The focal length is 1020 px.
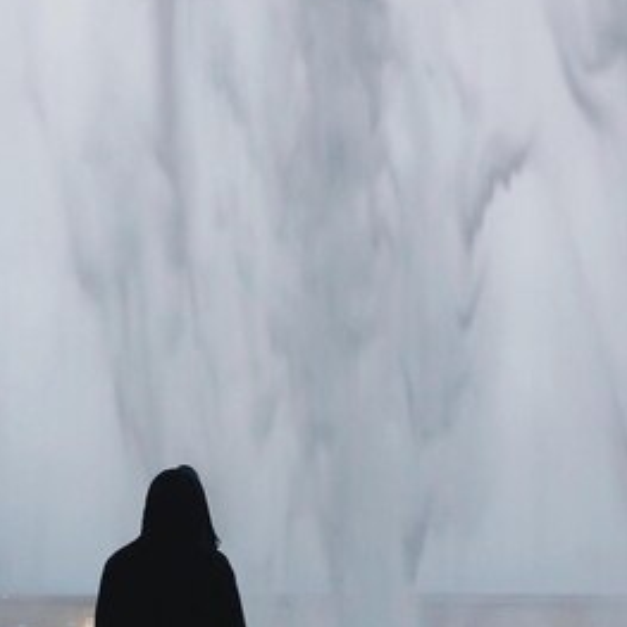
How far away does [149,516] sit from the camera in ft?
19.2

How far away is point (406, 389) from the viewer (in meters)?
29.7

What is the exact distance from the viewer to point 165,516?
5.73m

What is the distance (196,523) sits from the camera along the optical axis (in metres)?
5.78

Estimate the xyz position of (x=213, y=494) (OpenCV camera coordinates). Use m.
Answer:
(-3.06, 5.59, 30.74)

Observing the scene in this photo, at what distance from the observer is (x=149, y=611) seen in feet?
18.4

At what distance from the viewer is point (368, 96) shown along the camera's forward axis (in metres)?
29.5

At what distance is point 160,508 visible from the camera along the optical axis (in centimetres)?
574

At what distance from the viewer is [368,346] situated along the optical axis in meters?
28.2

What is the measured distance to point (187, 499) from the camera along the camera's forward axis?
575cm
